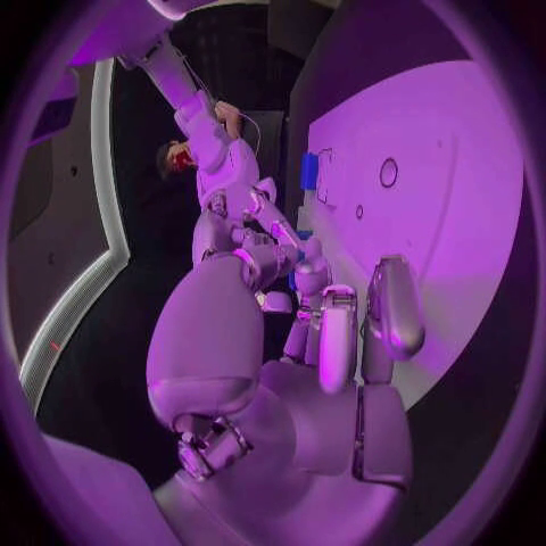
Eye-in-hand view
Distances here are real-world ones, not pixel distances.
Any idea how far the spot at (325,129) is from the spot at (337,263)? Use a full sentence.
=> The spot at (337,263) lies at a distance from the spot at (325,129) of about 7.9in.
The spot at (325,129) or the spot at (303,222): which one is farther away from the camera? Use a full sentence.
=> Comparing the spot at (303,222) and the spot at (325,129), the more distant object is the spot at (303,222).
Tell me: the spot at (337,263) or the spot at (378,167), which is nearer the camera? Use a full sentence.
=> From the camera's viewpoint, the closer of the spot at (337,263) and the spot at (378,167) is the spot at (378,167).
Distance of the spot at (375,230) relative to the spot at (405,229)? Use a full sentence.
=> The segment joining the spot at (405,229) and the spot at (375,230) has a length of 1.4in.
